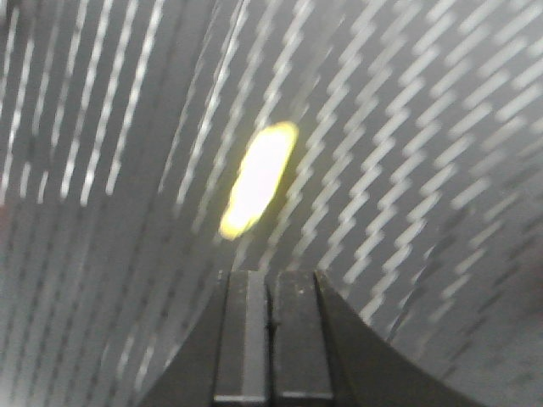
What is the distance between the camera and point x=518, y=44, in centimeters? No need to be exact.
21
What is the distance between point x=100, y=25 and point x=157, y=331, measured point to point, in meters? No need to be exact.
0.21
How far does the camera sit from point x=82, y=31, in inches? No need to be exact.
11
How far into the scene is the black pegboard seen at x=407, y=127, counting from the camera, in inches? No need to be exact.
9
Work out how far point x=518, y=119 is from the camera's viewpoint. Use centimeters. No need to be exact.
21
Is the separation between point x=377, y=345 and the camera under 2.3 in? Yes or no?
no
